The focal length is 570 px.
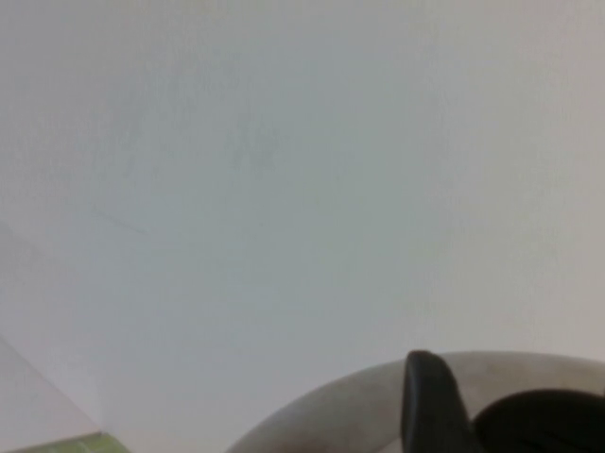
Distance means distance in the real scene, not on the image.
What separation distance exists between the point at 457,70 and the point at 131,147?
39.0cm

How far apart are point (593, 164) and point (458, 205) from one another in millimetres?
97

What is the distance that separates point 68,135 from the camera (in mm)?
740

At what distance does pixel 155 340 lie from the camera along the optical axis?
66.7cm

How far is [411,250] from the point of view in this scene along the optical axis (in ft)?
1.56

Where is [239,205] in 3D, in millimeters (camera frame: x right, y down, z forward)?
(-62, -34, 582)

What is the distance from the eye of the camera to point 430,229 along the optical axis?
465 millimetres

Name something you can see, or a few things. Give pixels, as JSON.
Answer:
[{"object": "knob", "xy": [548, 419]}]

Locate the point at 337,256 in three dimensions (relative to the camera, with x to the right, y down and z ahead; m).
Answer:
(0.033, 0.016, 0.519)

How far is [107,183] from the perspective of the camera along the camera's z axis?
0.70 m

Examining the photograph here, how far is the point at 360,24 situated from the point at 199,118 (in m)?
0.20

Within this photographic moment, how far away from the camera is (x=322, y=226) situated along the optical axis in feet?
1.72

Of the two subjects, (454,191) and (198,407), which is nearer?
(454,191)

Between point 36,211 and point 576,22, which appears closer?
point 576,22

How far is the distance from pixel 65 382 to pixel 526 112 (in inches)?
26.00

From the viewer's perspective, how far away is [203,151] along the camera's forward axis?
0.61 m

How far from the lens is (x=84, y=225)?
0.73 m

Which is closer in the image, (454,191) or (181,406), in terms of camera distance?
(454,191)
